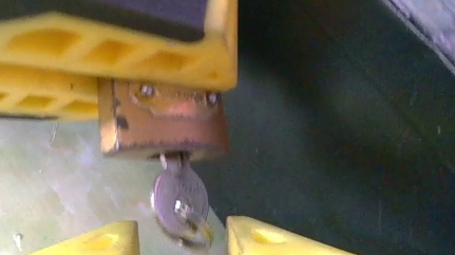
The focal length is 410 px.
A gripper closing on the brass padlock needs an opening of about 0.6 inches.
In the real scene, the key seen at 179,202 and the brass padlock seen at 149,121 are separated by 0.8 inches, point to point.
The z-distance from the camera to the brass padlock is 3.3 inches.
